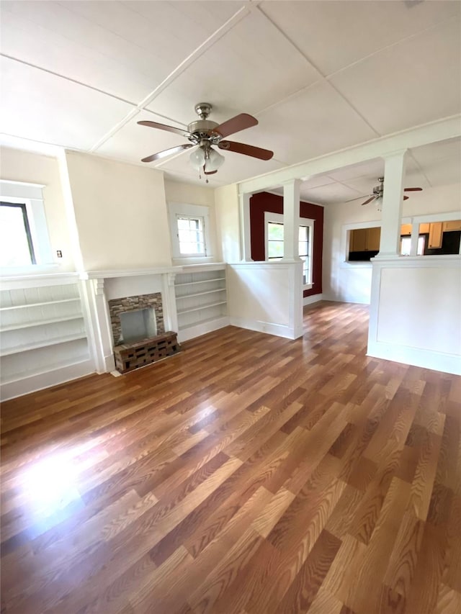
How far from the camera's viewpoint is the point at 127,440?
205 centimetres

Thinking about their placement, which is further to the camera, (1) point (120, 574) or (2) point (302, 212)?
(2) point (302, 212)

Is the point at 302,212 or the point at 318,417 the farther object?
the point at 302,212

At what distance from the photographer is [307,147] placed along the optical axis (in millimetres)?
3053

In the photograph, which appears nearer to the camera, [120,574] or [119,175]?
[120,574]

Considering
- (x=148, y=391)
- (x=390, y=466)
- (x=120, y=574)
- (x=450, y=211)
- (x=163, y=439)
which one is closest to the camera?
(x=120, y=574)

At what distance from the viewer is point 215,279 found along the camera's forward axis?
486 centimetres

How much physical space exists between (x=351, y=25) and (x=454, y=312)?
2.76 metres

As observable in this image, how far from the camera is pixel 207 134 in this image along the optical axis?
82.6 inches

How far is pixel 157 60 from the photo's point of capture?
164cm

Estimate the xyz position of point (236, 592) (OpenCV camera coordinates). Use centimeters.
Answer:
(3, 125, 109)

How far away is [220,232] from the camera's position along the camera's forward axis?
4871 millimetres

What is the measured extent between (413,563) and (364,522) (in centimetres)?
23

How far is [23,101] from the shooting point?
1.99 m

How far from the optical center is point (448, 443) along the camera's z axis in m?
1.85

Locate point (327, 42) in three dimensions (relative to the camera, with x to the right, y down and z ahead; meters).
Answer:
(0.60, -1.65, 1.56)

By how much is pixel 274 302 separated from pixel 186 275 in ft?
5.44

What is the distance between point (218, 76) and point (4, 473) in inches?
127

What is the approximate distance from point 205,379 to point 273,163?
3109 mm

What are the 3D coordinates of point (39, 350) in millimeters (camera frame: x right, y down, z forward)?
(-2334, 527, 3053)

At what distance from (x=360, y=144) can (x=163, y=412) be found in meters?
3.76

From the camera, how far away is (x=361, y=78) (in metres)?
1.88

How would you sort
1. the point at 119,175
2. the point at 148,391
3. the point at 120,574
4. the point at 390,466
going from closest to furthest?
the point at 120,574, the point at 390,466, the point at 148,391, the point at 119,175
